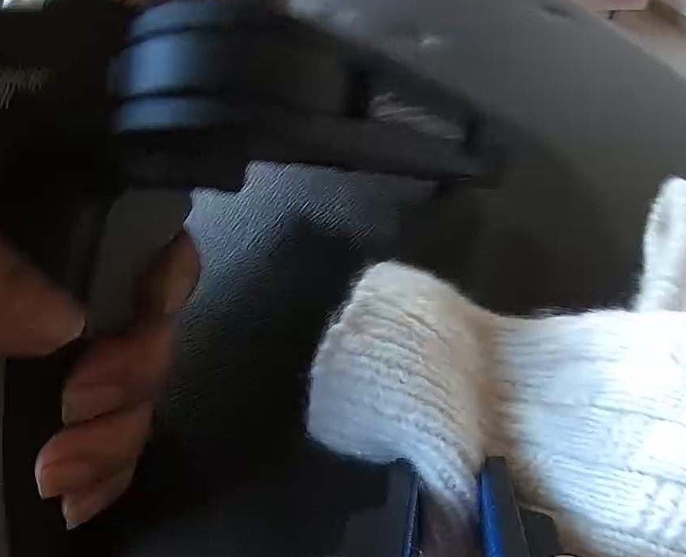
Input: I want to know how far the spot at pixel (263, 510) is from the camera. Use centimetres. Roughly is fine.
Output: ~12cm
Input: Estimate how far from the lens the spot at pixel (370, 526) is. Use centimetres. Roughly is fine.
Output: ~8cm
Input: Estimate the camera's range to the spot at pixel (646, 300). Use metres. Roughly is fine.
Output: ~0.15m
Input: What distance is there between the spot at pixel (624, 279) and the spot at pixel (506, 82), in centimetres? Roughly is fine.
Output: ~14cm
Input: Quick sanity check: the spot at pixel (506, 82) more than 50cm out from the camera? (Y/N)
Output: N
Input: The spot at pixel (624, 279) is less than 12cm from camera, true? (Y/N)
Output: N
